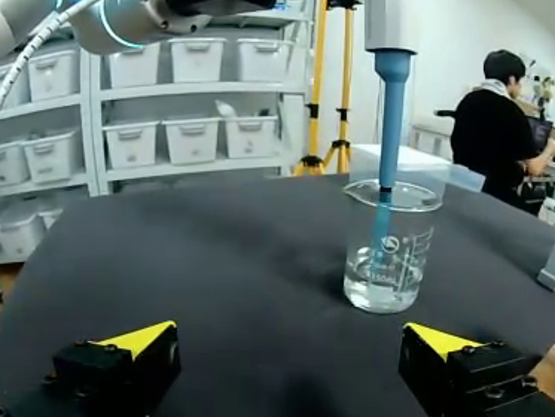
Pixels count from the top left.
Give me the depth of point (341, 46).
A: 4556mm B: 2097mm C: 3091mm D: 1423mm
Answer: B
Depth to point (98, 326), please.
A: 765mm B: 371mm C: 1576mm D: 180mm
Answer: D
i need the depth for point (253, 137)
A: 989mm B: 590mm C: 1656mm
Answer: C
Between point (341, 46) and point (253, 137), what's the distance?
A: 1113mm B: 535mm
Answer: A
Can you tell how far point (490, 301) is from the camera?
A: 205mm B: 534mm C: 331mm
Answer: A
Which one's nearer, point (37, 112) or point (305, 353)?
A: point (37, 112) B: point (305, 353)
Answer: B
